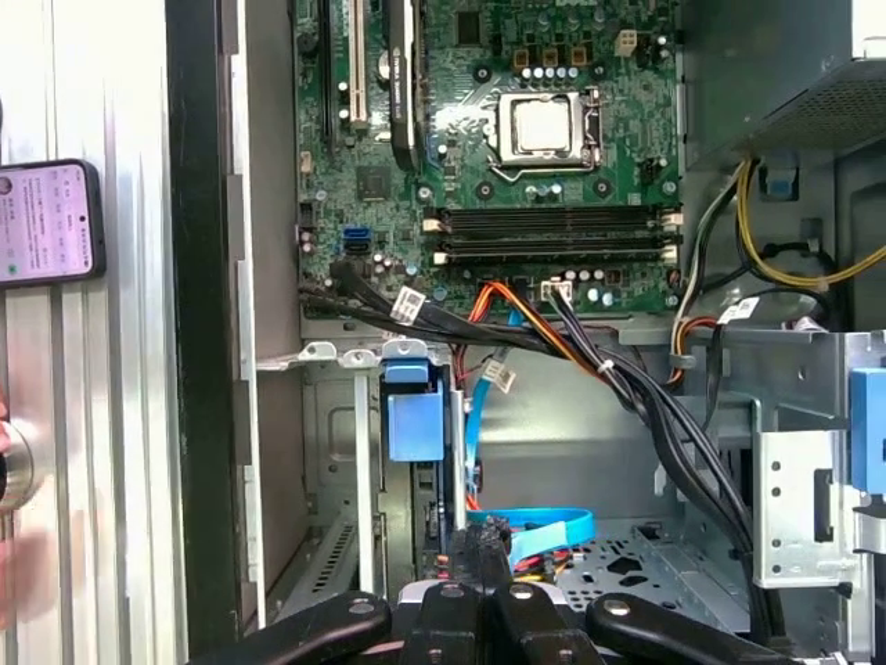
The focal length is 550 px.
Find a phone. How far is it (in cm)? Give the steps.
Location: (50, 200)
Endpoints: (42, 163), (54, 283)
Span in pixels = sqrt((54 - 42)^2 + (283 - 163)^2) = 121 px
Actual span: about 7.9 cm
Depth = focal length * actual span / span in pixels = 550 * 7.9 / 121 = 35.9 cm
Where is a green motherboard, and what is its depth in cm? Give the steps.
Location: (487, 139)
Endpoints: (299, 157), (677, 157)
Span in pixels = 677 - 299 = 378 px
Actual span: about 24.2 cm
Depth = focal length * actual span / span in pixels = 550 * 24.2 / 378 = 35.2 cm
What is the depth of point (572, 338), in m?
0.303
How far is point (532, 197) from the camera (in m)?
0.350
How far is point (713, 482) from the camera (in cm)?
26.1
